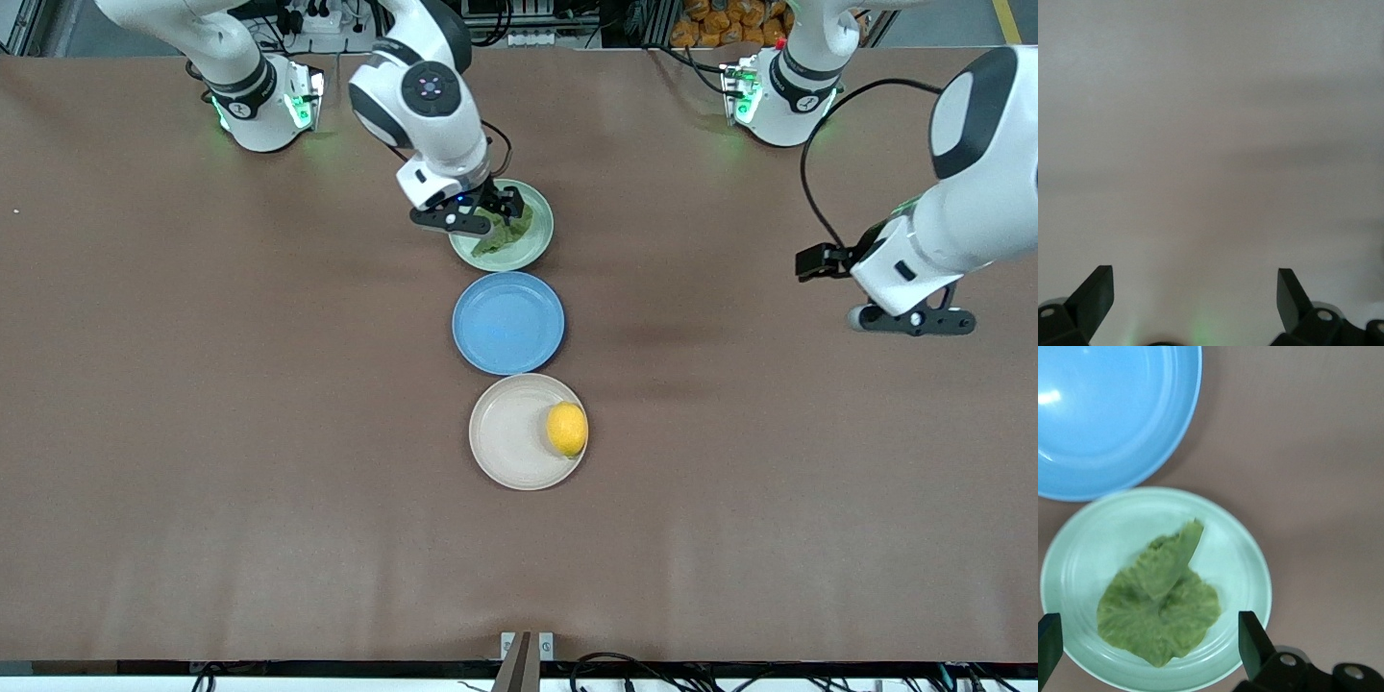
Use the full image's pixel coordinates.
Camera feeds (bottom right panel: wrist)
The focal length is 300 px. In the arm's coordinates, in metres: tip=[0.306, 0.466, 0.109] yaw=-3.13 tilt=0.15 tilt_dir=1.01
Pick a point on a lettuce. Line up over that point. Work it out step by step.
Lettuce: pixel (1157, 610)
Going straight down, the gripper lands at: (1166, 546)
Gap right in the image ≈ -0.009 m
Gap up in the image ≈ -0.060 m
Image right, in the arm's axes = (cos(yaw), sin(yaw)) = (cos(-3.13), sin(-3.13)) = (-1.000, -0.012)
Image up, in the arm's axes = (-sin(yaw), cos(yaw)) = (0.012, -1.000)
Move = gap right × image right + gap up × image up = -0.009 × (-1.000, -0.012) + (-0.060) × (0.012, -1.000) = (0.008, 0.060) m
Target = tip + move = (0.306, 0.466) + (0.008, 0.060) = (0.314, 0.526) m
Length of the move = √(0.008² + 0.060²) = 0.061 m
Already lined up (within 0.02 m)? 0.061 ≥ 0.02, so no
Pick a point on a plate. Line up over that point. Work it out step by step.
Plate: pixel (1077, 561)
Going straight down, the gripper lands at: (1166, 546)
Gap right in the image ≈ -0.082 m
Gap up in the image ≈ -0.016 m
Image right, in the arm's axes = (cos(yaw), sin(yaw)) = (cos(-3.13), sin(-3.13)) = (-1.000, -0.012)
Image up, in the arm's axes = (-sin(yaw), cos(yaw)) = (0.012, -1.000)
Move = gap right × image right + gap up × image up = -0.082 × (-1.000, -0.012) + (-0.016) × (0.012, -1.000) = (0.082, 0.017) m
Target = tip + move = (0.306, 0.466) + (0.082, 0.017) = (0.388, 0.483) m
Length of the move = √(0.082² + 0.017²) = 0.084 m
Already lined up (within 0.02 m)? 0.084 ≥ 0.02, so no
